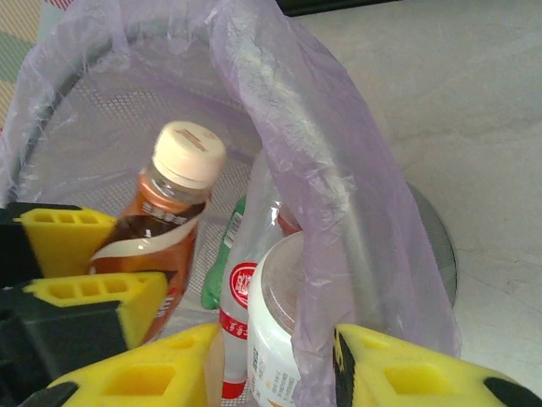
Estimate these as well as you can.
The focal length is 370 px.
Could you estimate how far the spot at (195, 356) is from the camera? In inches, please. Roughly is fine. Format: JSON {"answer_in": 3}
Please estimate how far the spot at (501, 209) lies from the spot at (524, 109). In inches, please. Roughly is fine. Format: JSON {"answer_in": 3}
What is the Euclidean distance between the spot at (6, 357) and the spot at (195, 356)? In inches, please. Roughly is fine. Format: JSON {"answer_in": 5}
Verify: the spot at (6, 357) has smaller depth from the camera than the spot at (524, 109). Format: JSON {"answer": true}
Could you estimate how far the spot at (483, 217) is from the camera? In inches, please. Roughly is fine. Format: JSON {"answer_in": 13}
